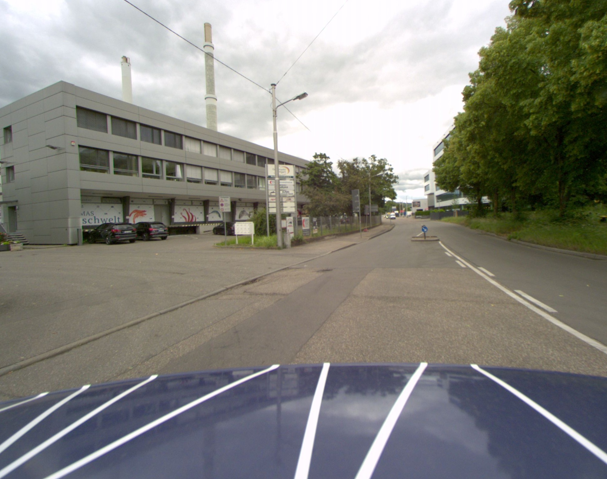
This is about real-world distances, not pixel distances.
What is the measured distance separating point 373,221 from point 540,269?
121ft

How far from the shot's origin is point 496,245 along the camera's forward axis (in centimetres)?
1619

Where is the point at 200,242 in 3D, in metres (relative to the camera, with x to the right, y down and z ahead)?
(-8.14, 0.18, 24.10)

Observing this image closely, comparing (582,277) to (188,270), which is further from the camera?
(188,270)

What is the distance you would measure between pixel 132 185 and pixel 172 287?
75.6 feet

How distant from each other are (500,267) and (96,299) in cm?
1184

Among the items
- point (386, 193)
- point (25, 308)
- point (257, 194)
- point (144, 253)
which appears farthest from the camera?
point (386, 193)

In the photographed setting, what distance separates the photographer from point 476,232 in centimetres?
2673

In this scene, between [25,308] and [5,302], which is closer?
[25,308]

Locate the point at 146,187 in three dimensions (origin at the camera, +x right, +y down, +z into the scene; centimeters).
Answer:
(-1476, -501, 2844)

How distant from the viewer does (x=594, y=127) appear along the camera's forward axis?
10.5 m

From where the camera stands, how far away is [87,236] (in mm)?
27017

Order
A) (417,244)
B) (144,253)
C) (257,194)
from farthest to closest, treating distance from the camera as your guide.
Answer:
(257,194)
(417,244)
(144,253)

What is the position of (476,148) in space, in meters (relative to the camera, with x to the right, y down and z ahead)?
(11.34, -5.96, 17.47)

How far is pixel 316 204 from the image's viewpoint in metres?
26.7

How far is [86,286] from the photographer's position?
962 centimetres

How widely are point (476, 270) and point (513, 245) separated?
31.4 feet

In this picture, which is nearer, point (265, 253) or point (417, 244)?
point (265, 253)

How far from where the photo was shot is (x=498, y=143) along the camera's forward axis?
55.1 ft

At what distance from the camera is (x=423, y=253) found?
1386cm

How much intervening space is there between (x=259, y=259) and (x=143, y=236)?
1708cm

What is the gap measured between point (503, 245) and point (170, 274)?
56.7 ft

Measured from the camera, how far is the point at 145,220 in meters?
31.6
